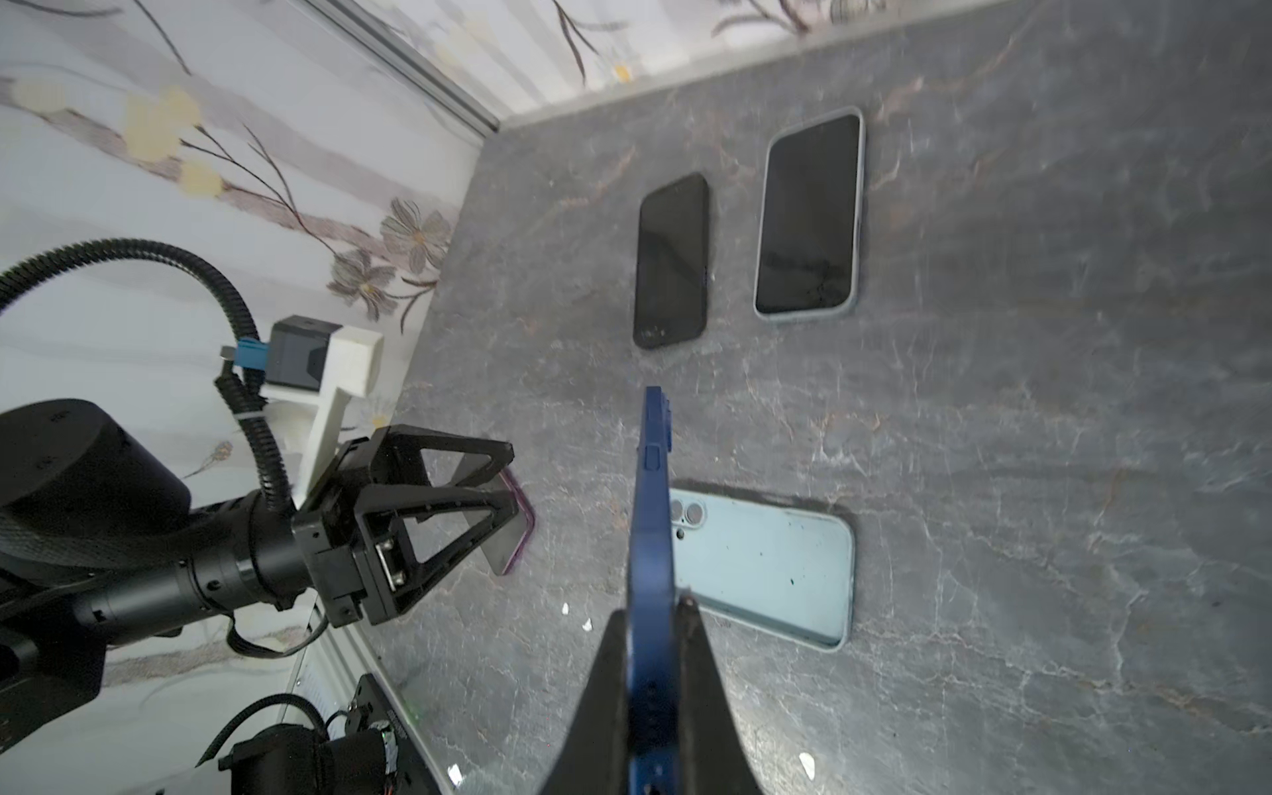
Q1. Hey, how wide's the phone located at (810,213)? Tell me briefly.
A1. In reality, the phone located at (810,213) is 7.5 cm wide.

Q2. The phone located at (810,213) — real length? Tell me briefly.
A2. At its longest, the phone located at (810,213) measures roughly 15.2 cm.

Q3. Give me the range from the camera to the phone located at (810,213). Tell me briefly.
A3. The phone located at (810,213) sits 33.4 cm from the camera.

